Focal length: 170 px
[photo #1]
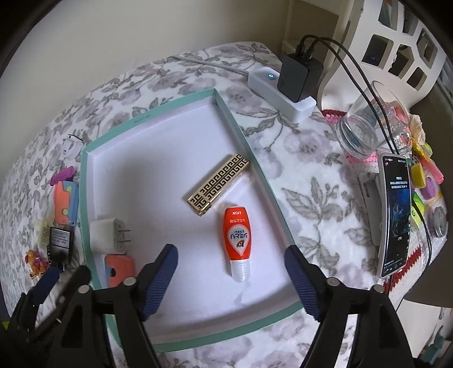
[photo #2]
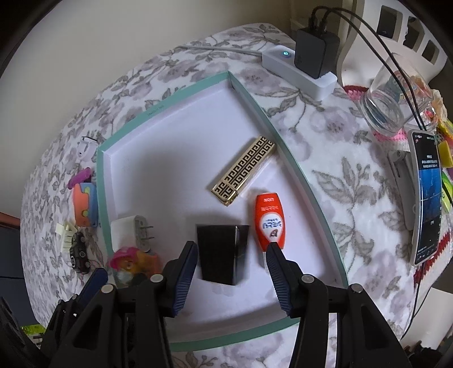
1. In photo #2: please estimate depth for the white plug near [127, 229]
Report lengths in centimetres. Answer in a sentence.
The distance between the camera and the white plug near [127, 229] comes out to 16.6 centimetres.
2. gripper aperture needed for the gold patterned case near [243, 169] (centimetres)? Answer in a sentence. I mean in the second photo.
The width of the gold patterned case near [243, 169] is 2.2 centimetres.
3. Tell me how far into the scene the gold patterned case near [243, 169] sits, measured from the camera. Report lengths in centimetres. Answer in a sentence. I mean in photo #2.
The gold patterned case near [243, 169] has a depth from the camera of 16.7 centimetres.
